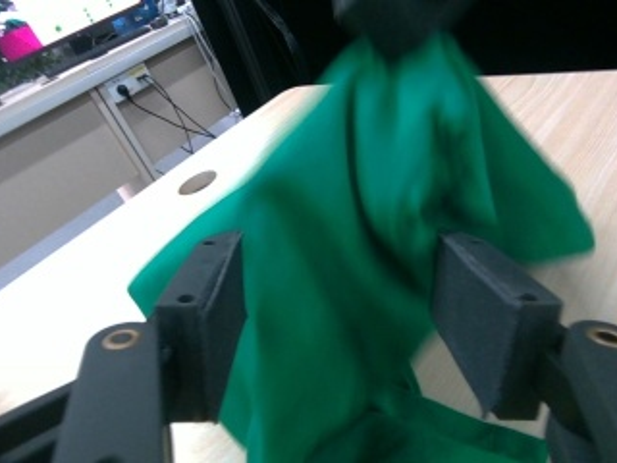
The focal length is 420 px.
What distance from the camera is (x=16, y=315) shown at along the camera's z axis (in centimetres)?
38.7

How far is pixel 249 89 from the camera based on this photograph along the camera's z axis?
4.983 feet

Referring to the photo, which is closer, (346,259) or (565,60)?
(346,259)

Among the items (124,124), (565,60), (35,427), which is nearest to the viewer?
(35,427)

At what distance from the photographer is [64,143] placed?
56.80 inches

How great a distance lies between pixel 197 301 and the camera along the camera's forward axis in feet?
0.231

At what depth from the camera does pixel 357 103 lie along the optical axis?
121 mm

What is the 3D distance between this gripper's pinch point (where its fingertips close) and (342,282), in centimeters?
2.5

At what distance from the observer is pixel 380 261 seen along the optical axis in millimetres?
133

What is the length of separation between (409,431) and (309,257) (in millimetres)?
97

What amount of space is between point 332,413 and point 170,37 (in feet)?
5.641

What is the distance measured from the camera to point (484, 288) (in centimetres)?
8.0

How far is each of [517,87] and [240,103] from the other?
132.7 cm

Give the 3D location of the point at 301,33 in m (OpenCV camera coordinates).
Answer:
(-0.022, -0.642, 1.354)

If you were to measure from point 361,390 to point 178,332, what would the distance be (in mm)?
101

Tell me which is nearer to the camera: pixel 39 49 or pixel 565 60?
pixel 565 60

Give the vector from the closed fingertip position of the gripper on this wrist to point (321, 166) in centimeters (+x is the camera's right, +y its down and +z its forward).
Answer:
(-0.5, -2.7, 1.3)

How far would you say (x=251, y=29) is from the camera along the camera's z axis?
1356 millimetres

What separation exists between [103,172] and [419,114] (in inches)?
65.73

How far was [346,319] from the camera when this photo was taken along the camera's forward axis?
0.461ft

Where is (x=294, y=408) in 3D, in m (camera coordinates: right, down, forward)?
(-0.005, 0.059, 0.140)

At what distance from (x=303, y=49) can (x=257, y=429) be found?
55.71 inches

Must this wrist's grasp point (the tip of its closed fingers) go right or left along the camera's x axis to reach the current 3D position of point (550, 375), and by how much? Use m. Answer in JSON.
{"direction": "right", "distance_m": 0.032}

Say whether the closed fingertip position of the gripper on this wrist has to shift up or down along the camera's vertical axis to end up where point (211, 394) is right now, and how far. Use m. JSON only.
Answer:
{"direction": "down", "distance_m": 0.022}

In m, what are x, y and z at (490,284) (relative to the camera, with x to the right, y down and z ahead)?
(0.034, 0.010, 0.079)

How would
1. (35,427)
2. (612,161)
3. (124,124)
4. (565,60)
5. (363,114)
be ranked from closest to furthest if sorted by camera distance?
(35,427), (363,114), (612,161), (565,60), (124,124)

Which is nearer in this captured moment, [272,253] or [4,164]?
[272,253]
